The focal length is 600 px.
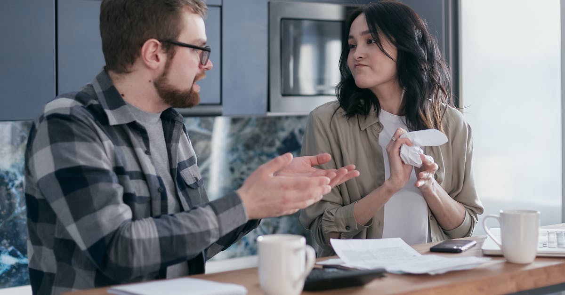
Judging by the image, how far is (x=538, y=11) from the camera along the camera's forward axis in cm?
262

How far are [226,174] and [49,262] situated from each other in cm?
205

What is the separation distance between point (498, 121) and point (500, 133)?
6cm

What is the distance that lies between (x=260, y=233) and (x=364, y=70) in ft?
5.59

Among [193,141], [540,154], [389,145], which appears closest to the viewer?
[389,145]

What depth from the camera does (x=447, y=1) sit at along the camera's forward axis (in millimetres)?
2818

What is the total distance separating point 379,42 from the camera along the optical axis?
6.61ft

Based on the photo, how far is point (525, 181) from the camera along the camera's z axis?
8.97 ft

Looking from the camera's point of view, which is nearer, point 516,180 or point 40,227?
point 40,227

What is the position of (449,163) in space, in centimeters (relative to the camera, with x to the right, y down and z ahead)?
(56, 6, 199)

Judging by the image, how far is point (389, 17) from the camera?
203 cm

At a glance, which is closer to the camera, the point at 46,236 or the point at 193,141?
the point at 46,236

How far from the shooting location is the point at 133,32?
1426 mm

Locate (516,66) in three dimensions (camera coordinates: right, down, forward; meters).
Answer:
(1.07, -0.37, 2.71)

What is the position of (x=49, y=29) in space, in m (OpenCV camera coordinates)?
(-0.91, -0.46, 2.33)

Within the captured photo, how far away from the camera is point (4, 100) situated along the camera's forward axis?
228cm

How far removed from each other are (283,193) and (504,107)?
1.90m

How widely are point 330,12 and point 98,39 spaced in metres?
1.14

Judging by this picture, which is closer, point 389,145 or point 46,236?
point 46,236

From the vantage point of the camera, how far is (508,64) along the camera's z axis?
2.73 m

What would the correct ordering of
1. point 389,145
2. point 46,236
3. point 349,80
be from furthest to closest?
point 349,80 > point 389,145 > point 46,236

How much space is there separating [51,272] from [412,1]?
88.8 inches

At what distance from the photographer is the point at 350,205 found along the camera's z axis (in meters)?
1.85
